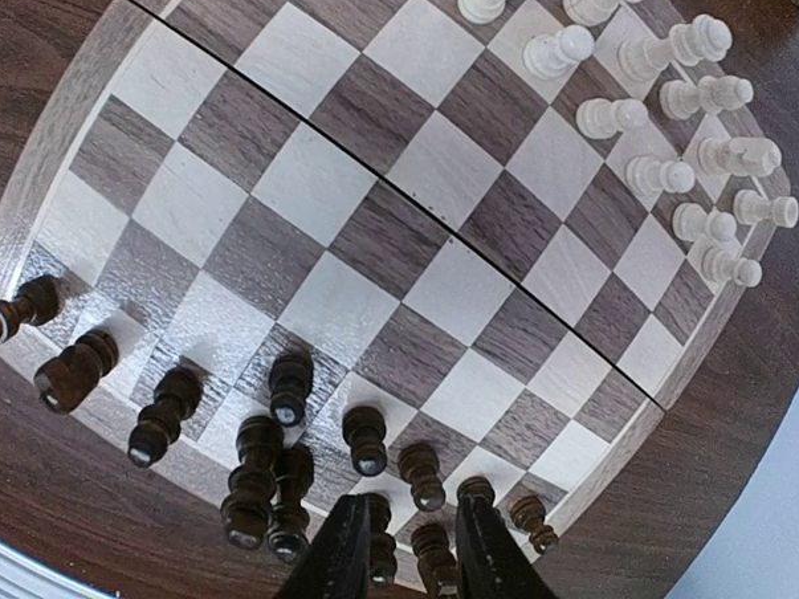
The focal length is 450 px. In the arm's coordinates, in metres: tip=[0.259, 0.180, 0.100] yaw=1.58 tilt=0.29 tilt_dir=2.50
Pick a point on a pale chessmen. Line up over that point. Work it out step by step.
Pale chessmen: pixel (700, 41)
Where the gripper would land: (378, 397)
Gap right in the image ~ 0.100 m
Gap up in the image ~ 0.123 m
Image right, in the arm's axes = (cos(yaw), sin(yaw)) = (cos(1.58), sin(1.58)) = (-0.009, 1.000)
Image up, in the arm's axes = (-sin(yaw), cos(yaw)) = (-1.000, -0.009)
Move = gap right * image right + gap up * image up = 0.100 * (-0.009, 1.000) + 0.123 * (-1.000, -0.009) = (-0.124, 0.099) m
Target = tip + move = (0.259, 0.180) + (-0.124, 0.099) = (0.135, 0.279) m
Distance to move = sqrt((-0.124)**2 + 0.099**2) = 0.159 m
Lined up before the move (within 0.02 m)? 0.159 >= 0.02, so no
